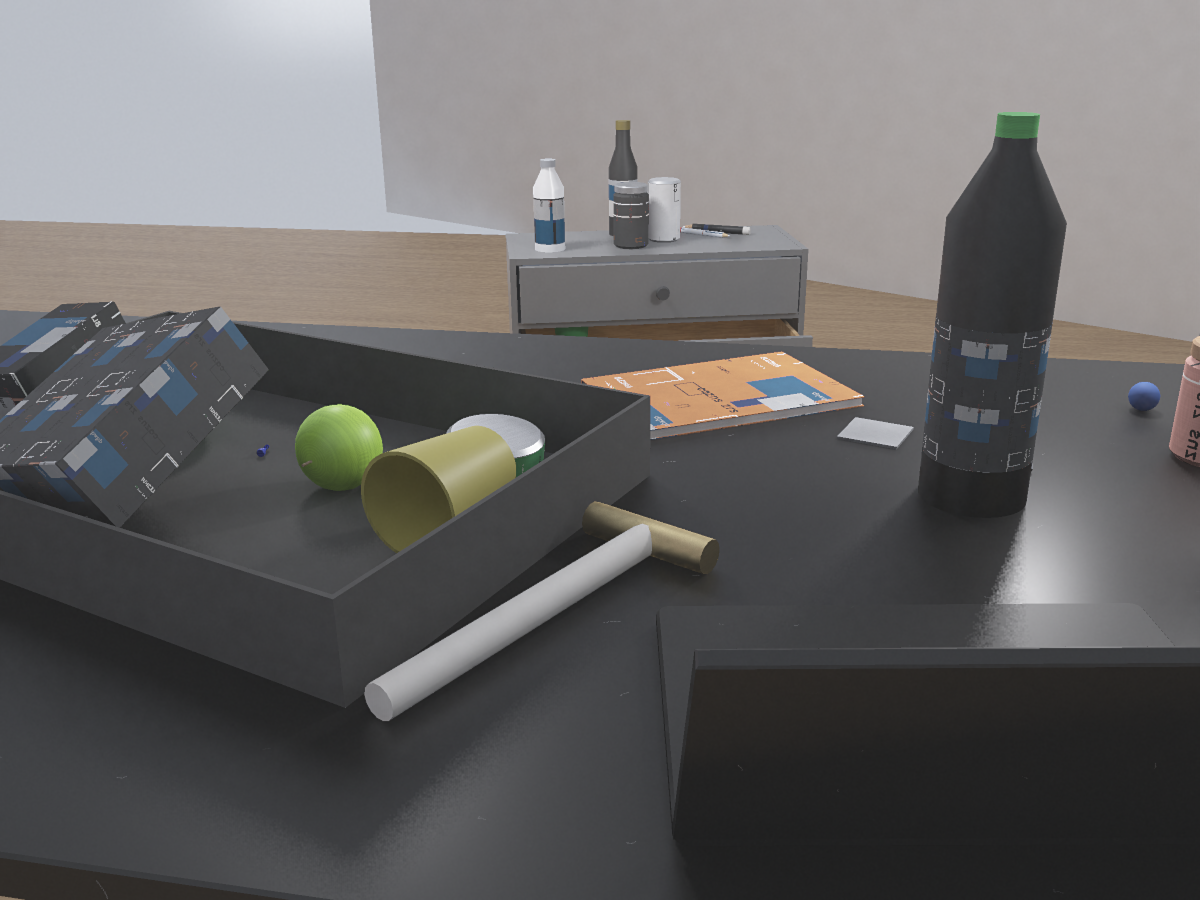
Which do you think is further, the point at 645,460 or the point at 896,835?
the point at 645,460

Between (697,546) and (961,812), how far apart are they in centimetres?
32.5

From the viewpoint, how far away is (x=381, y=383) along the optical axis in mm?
1126

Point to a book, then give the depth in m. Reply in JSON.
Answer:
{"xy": [731, 393], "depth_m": 1.174}

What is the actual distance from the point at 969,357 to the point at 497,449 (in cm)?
37.3

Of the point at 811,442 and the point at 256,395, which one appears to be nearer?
the point at 811,442

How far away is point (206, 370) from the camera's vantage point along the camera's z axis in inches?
34.33

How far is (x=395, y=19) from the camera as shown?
18.786 ft

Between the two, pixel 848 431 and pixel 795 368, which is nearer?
pixel 848 431

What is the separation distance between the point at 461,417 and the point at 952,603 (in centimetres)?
50.1

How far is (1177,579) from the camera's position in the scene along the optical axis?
82.1 cm

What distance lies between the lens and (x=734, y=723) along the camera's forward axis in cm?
44.4

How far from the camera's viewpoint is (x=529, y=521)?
83.7 centimetres

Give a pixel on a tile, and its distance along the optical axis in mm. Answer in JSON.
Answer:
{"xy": [875, 433], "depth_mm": 1086}

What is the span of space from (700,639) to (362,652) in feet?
0.699

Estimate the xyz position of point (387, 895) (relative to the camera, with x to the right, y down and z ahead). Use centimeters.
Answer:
(-10.2, 21.4, 54.4)

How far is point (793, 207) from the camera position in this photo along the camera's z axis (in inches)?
182.15

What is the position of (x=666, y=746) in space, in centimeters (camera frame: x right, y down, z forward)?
(3.7, 16.5, 63.2)

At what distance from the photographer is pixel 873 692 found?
1.378 feet
